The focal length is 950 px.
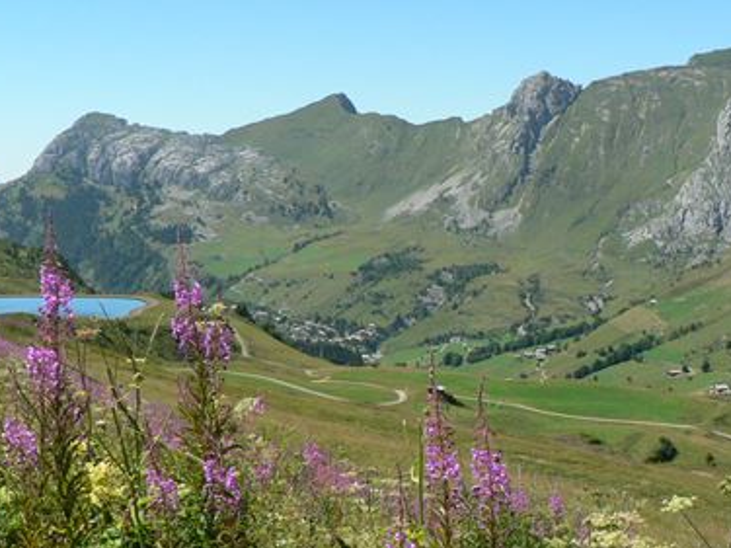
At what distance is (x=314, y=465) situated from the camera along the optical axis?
14204 millimetres

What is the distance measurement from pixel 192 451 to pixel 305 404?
68.2 m

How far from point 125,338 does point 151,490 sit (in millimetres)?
1268

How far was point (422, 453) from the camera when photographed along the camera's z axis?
6.12 m

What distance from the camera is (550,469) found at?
58.9m

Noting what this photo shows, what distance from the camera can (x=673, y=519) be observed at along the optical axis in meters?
42.8

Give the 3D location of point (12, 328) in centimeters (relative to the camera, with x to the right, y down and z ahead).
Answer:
(-2288, 363, 6242)

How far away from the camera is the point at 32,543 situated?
6.16 meters

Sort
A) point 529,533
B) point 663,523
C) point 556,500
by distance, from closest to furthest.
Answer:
point 529,533
point 556,500
point 663,523

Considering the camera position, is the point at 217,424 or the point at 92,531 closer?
the point at 217,424

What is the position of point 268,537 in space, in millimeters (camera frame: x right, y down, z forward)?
(-711, 1924, 6833)

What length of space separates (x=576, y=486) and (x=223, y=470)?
42150mm

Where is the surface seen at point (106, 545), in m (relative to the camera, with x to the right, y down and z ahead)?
(-2.09, 2.19, 7.60)

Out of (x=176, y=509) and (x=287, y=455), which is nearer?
(x=176, y=509)

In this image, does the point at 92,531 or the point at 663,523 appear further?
the point at 663,523

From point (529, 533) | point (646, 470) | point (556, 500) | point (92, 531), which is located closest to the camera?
point (92, 531)

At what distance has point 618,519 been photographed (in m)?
7.93

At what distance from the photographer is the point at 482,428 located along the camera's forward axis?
607 cm

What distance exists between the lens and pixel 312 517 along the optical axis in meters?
9.84

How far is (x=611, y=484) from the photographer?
58.0 metres

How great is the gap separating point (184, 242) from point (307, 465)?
691cm

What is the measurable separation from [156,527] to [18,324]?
6239cm

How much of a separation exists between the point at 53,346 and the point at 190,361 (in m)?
1.28
